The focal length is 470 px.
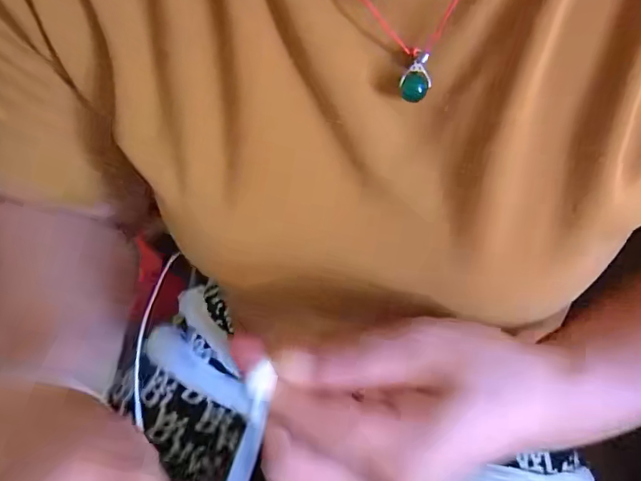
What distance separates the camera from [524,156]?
0.172 metres

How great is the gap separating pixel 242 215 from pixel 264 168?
2.4cm

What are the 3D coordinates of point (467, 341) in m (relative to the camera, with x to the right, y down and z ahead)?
(0.057, 0.039, 0.178)

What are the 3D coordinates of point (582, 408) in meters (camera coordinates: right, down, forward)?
(0.110, 0.071, 0.188)

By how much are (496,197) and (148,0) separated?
159 millimetres

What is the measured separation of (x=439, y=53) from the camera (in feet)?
0.546

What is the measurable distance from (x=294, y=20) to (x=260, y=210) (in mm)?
80

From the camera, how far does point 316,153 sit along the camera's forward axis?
0.658 feet

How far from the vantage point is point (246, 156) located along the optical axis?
0.672 feet

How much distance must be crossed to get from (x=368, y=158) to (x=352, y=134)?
12 millimetres

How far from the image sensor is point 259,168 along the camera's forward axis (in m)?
0.206

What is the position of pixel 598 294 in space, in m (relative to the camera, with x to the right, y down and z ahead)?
(0.136, 0.026, 0.218)

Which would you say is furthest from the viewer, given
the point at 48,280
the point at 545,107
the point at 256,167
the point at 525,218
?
the point at 48,280

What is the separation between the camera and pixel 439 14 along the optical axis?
0.160 m

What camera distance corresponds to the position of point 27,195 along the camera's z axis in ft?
0.964

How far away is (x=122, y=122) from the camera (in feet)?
0.696

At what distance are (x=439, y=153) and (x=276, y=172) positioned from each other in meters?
0.071

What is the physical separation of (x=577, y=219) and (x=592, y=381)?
71 millimetres

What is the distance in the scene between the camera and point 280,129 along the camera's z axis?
0.653ft

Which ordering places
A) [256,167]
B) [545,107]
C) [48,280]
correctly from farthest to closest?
[48,280] > [256,167] > [545,107]

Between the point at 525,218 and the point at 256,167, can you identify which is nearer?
the point at 525,218

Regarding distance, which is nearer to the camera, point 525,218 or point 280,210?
point 525,218

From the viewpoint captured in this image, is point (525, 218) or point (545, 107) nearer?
point (545, 107)
